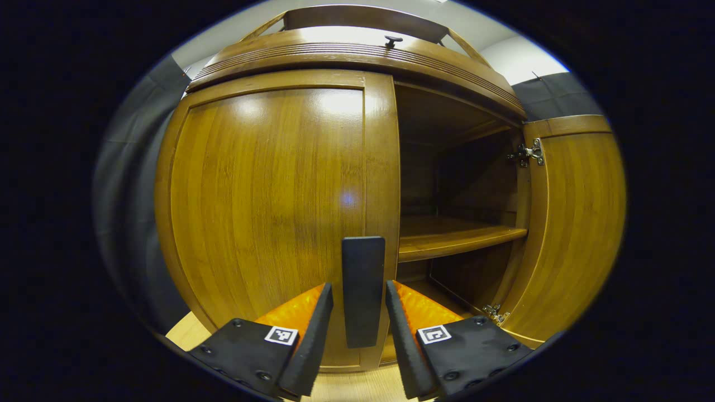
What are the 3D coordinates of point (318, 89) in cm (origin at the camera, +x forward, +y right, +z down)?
(14.4, -3.9, -13.4)

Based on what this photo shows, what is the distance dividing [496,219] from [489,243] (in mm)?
146

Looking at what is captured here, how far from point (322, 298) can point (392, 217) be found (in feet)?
0.32

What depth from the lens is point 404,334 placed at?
0.209 feet

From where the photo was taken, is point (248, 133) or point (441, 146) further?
point (441, 146)

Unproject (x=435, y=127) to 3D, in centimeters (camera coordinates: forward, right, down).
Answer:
(33.5, 17.5, -19.5)

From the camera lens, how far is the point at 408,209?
554mm

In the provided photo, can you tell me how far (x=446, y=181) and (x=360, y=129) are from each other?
448mm

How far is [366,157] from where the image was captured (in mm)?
153

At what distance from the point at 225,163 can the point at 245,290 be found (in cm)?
14.8

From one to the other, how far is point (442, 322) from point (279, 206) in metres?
0.15

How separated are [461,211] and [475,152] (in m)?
0.19

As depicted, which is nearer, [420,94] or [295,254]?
[295,254]

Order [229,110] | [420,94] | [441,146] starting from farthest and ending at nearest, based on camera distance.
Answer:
[441,146] > [420,94] > [229,110]

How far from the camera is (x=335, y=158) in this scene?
14.9 centimetres

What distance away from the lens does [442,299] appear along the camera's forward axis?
17.01 inches

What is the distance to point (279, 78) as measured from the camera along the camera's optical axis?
13.3 cm

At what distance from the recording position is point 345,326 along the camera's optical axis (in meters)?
0.14

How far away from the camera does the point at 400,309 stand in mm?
90

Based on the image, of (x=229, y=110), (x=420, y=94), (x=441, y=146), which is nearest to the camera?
(x=229, y=110)

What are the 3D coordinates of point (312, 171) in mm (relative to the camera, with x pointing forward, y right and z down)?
(147, -38, -32)

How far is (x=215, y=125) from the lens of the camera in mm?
126
